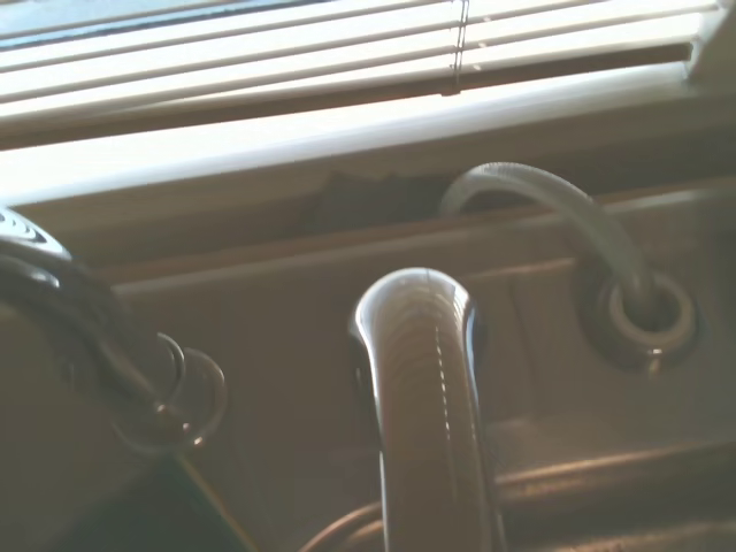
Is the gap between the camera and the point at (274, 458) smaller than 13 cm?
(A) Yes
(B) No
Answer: B
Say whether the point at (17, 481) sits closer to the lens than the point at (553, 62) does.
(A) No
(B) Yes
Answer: B
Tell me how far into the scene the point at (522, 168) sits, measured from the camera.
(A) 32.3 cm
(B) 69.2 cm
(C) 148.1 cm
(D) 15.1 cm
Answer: A
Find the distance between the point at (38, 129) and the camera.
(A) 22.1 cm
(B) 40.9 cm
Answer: B
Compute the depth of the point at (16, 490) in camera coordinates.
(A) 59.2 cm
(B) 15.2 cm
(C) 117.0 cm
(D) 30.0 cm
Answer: D
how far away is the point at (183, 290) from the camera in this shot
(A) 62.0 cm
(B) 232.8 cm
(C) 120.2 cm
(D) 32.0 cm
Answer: D
